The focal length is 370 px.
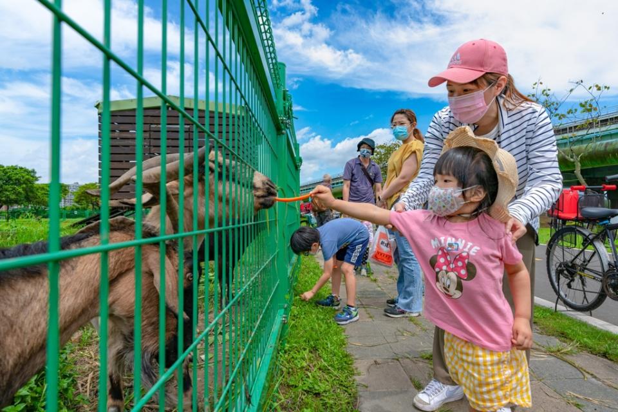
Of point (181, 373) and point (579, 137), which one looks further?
point (579, 137)

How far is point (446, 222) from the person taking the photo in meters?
1.77

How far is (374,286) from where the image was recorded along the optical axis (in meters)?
5.46

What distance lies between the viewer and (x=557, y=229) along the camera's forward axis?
4551 mm

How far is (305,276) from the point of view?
5809 millimetres

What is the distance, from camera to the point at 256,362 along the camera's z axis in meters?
2.02

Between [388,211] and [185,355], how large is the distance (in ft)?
4.38

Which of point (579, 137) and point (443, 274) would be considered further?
point (579, 137)

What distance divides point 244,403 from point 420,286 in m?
2.54

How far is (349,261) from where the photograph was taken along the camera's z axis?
398cm

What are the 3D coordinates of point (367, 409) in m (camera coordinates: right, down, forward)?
(0.34, 1.19, 2.15)

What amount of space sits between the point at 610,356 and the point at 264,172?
2.95 metres

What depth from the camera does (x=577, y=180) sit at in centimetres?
2108

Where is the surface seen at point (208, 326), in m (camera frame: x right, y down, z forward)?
(-0.29, 0.35, 1.07)

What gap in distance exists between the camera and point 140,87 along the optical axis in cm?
65

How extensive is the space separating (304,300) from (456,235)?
2912 millimetres

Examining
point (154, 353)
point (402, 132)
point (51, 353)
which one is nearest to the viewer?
point (51, 353)

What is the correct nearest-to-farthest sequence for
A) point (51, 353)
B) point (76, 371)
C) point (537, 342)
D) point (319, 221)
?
point (51, 353) < point (76, 371) < point (537, 342) < point (319, 221)

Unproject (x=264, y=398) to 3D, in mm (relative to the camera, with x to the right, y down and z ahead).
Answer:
(-249, 1085, 2076)

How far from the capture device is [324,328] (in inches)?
133

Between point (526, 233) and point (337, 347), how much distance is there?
1.72m

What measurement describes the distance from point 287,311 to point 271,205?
146cm

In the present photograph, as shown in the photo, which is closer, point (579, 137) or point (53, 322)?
point (53, 322)
